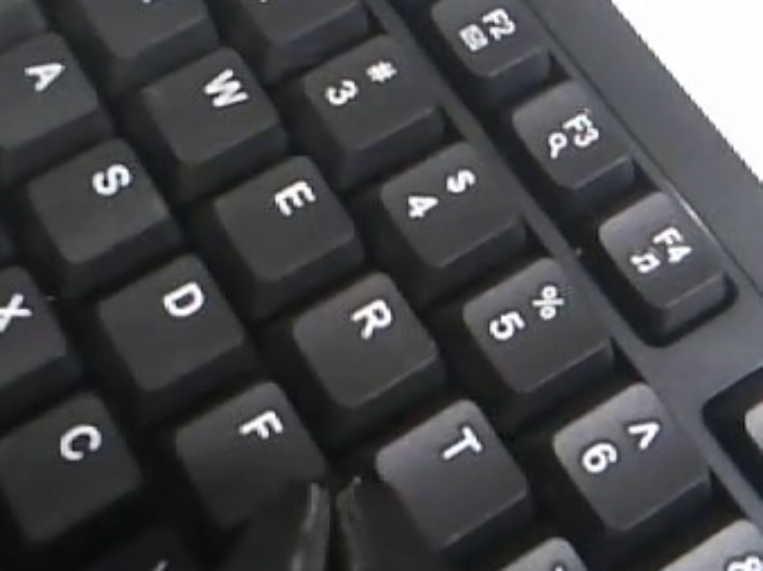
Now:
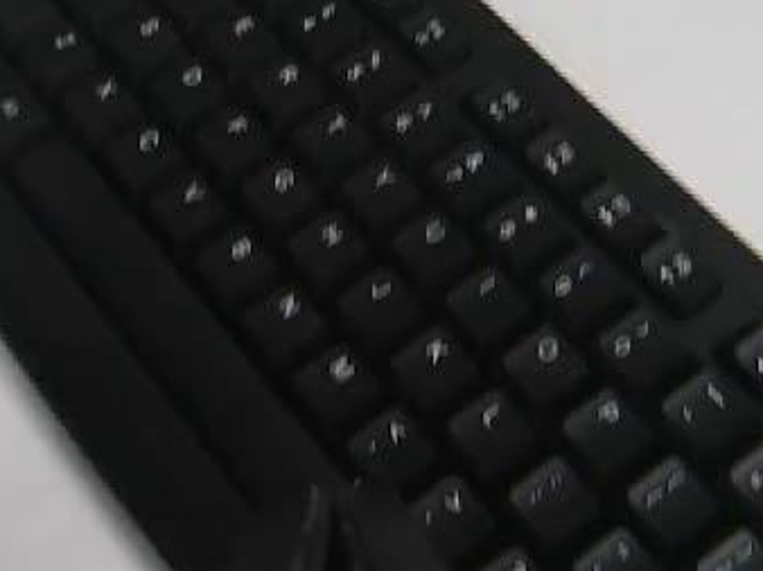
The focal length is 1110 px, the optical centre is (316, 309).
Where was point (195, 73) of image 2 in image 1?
[191, 290]
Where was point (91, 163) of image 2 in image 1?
out of view
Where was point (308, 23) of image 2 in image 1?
[423, 202]
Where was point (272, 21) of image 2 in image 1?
[351, 184]
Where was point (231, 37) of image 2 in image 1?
[269, 217]
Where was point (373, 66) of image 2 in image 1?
[549, 312]
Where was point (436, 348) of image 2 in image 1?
out of view
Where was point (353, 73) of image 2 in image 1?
[507, 323]
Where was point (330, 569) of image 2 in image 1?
on the gripper
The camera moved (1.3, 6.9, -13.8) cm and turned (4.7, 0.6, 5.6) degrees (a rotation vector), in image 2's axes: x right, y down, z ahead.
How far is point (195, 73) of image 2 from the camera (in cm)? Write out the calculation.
In image 1: (191, 290)
Lens distortion: small
With the camera's turn undone = (191, 290) rotated by (-4.7, -0.6, -5.6) degrees = (182, 394)
Shift in y = 394 - 73 = 321 px
Pixels from centre = 394 - 309 = 85 px
Depth = (focal length * move down - pixels from centre * move ahead) / shift = (1110 * 6.9 - 85 * (-13.8)) / 321 = (7659 - (-1173)) / 321 = 8832 / 321 = 27.5 cm
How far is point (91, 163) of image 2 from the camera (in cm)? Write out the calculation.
In image 1: out of view, so can't triangulate
Depth by eye: about 26.7 cm
